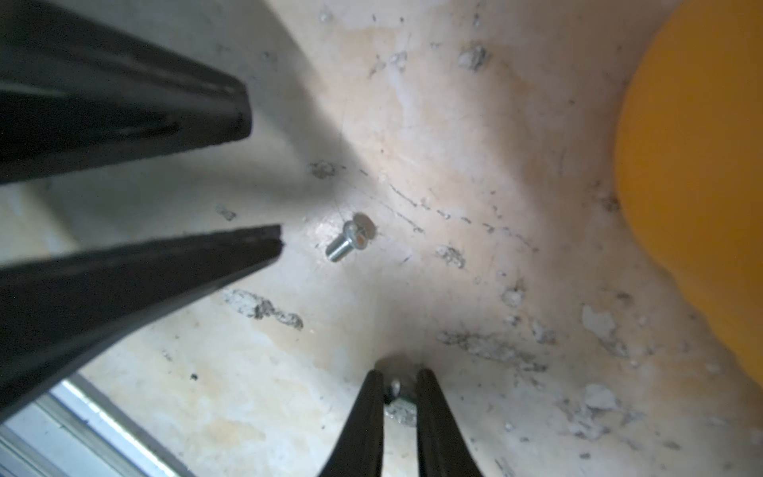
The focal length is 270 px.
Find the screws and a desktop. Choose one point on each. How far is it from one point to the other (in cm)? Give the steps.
Screws: pixel (345, 242), depth ≈ 8.3 cm
Desktop: pixel (475, 136), depth ≈ 7.4 cm
Offset in the image plane ≈ 4.6 cm
Depth offset = 8.3 - 7.4 = 0.9 cm
Distance = √(offset in the image plane² + depth offset²) = √(4.6² + 0.9²) = 4.7 cm
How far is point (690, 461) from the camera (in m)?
0.097
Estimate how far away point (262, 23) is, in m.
0.071
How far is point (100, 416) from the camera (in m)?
0.107
